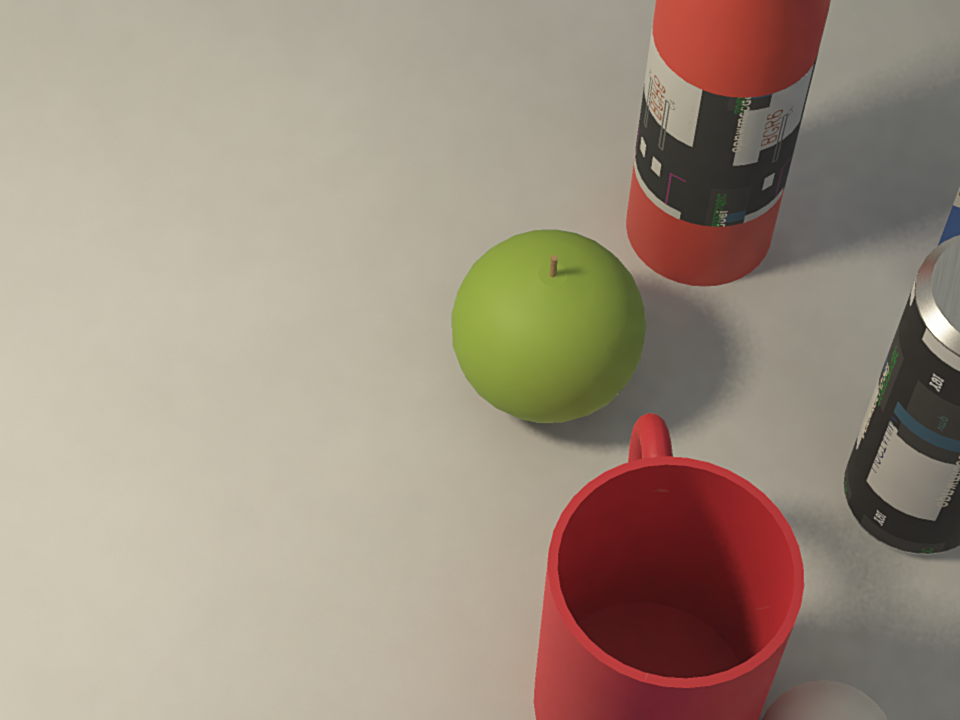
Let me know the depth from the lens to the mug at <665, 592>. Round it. 0.66 m
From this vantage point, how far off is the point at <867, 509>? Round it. 0.67 m
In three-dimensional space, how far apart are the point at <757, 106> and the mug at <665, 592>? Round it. 0.17 m
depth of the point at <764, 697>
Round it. 0.59 m
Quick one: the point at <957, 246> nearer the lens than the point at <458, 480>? yes
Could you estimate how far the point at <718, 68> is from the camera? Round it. 0.64 m
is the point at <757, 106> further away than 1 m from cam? no
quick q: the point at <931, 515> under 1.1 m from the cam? yes
